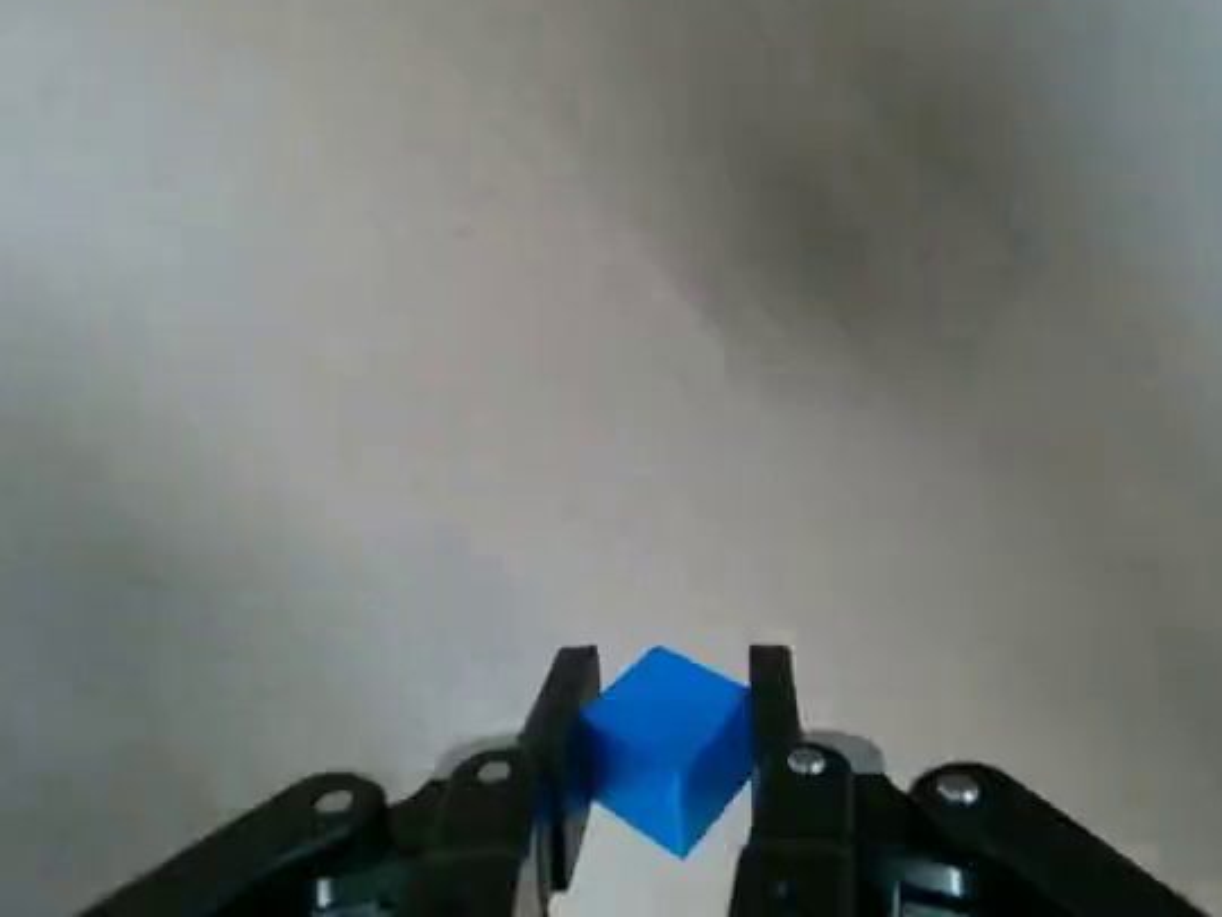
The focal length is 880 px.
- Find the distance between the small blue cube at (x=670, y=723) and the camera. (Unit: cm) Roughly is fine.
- 13 cm from the camera.
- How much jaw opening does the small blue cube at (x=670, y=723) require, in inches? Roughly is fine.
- 1 in wide.
